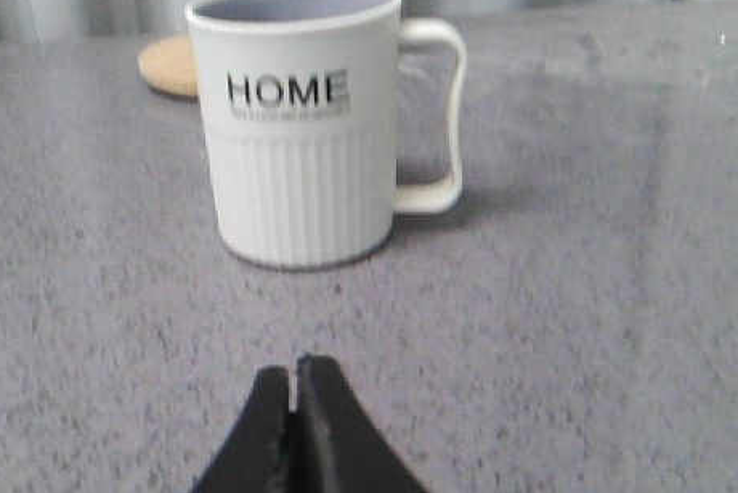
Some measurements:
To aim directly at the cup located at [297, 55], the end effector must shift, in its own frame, up.
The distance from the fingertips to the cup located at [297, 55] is 16.4 centimeters.
